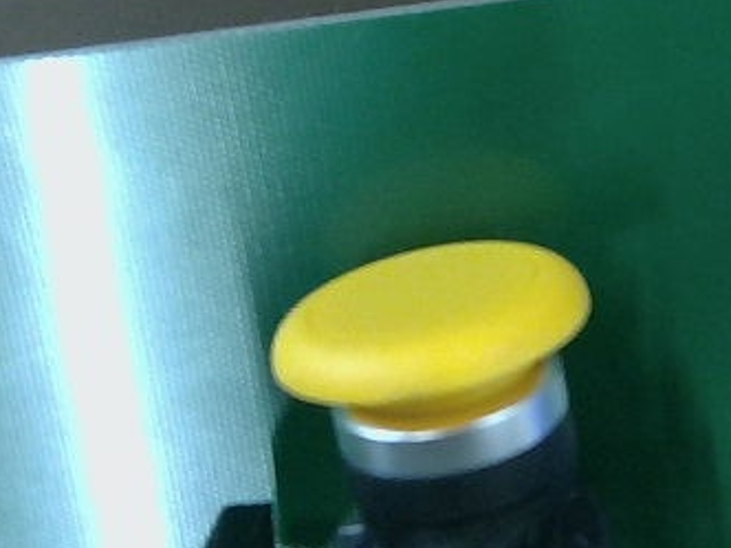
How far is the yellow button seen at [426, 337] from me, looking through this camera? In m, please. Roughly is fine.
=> The yellow button seen at [426, 337] sits about 0.13 m away.
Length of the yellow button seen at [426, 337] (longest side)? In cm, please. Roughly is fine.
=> I'd guess 4 cm.
